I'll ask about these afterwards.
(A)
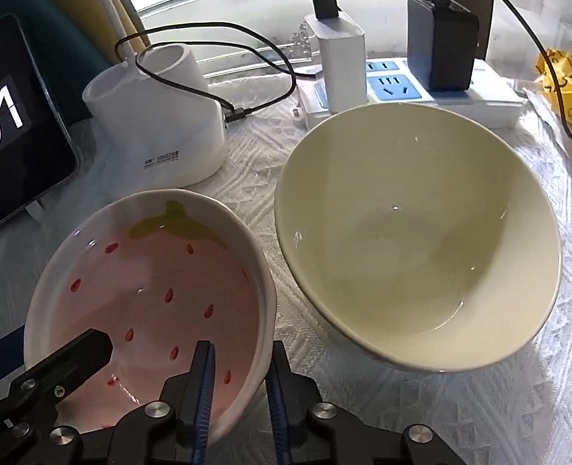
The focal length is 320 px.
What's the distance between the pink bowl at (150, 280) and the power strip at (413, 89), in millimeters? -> around 215 mm
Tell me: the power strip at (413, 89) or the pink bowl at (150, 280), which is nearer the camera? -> the pink bowl
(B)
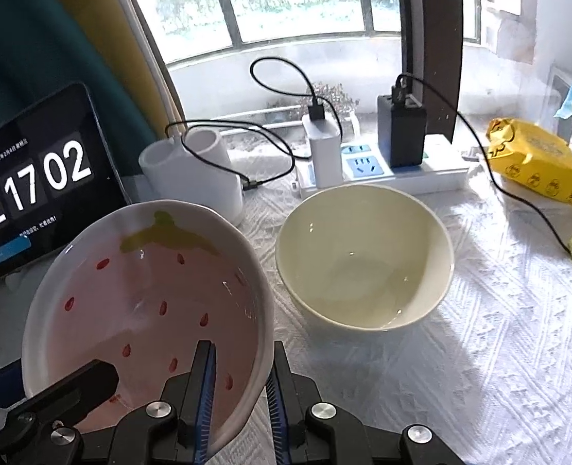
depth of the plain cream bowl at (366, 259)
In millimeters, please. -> around 257 mm
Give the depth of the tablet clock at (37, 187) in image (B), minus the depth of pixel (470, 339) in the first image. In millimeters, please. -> 175 mm
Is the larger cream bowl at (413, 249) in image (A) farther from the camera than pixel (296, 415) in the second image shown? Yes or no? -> yes
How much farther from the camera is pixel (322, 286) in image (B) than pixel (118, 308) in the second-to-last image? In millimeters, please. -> 102 mm
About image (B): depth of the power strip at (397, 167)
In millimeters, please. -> around 305 mm
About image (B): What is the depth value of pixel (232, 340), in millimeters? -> around 136 mm
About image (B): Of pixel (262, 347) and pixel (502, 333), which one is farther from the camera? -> pixel (502, 333)
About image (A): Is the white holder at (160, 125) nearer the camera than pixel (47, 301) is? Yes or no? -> no
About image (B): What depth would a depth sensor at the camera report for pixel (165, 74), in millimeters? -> around 313 mm
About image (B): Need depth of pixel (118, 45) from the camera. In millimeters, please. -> around 244 mm
